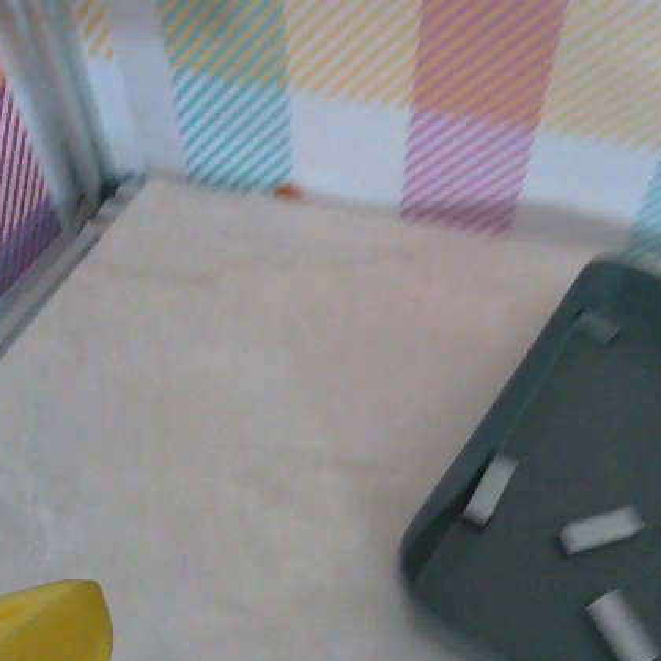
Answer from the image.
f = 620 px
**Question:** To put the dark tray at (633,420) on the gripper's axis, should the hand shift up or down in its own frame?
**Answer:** down

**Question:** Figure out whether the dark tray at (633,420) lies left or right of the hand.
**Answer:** right

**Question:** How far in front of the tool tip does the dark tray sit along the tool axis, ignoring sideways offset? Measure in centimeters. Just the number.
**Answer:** 23.7

